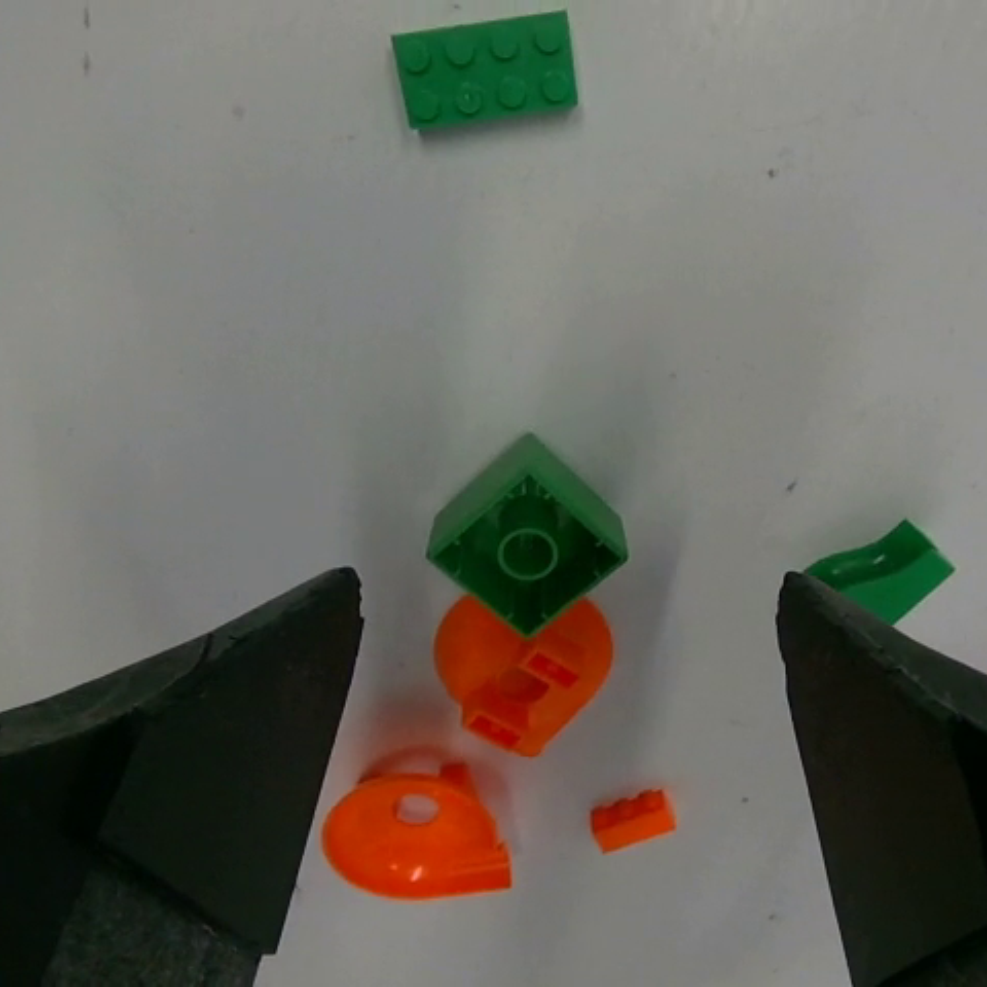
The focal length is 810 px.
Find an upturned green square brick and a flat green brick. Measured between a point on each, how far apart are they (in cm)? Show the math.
Upturned green square brick: pixel (527, 531), depth: about 17.3 cm
Flat green brick: pixel (484, 68), depth: about 14.6 cm
Difference across the image: about 8.6 cm
Depth difference = 17.3 - 14.6 = 2.7 cm
Straight-line distance = sqrt(difference across the image^2 + depth difference^2) = sqrt(8.6^2 + 2.7^2) = 9.0 cm
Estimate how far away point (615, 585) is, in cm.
20.7
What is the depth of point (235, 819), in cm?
10.0
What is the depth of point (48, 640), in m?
0.204
